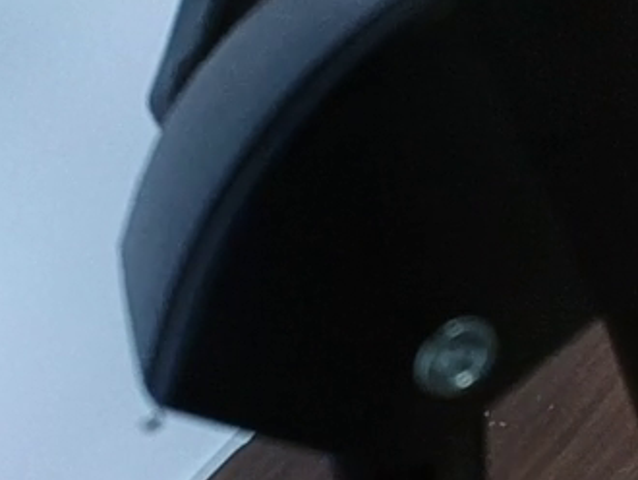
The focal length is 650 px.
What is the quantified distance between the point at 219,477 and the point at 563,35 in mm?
466

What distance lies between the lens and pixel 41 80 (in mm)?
371

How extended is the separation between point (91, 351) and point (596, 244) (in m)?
0.429

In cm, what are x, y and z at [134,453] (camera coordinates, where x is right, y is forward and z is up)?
(-14.2, 45.7, -15.4)

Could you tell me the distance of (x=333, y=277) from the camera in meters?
0.044

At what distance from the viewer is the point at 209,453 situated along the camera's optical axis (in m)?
0.483

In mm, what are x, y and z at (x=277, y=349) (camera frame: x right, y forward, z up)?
(-3, 46, -8)

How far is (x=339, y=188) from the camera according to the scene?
0.137 ft

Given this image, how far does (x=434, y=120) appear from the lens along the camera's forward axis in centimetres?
4.0

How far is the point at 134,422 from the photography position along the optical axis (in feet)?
1.484

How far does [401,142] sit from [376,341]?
0.014m

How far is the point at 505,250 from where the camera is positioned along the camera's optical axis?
4.3 cm

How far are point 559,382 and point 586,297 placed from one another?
352mm

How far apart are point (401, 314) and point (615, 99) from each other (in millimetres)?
21

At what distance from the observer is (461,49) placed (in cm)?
3.9

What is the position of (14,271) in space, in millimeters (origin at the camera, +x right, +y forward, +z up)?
(-197, 390, -17)

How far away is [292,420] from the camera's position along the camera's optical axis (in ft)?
0.159

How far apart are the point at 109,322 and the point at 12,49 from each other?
7.39 inches
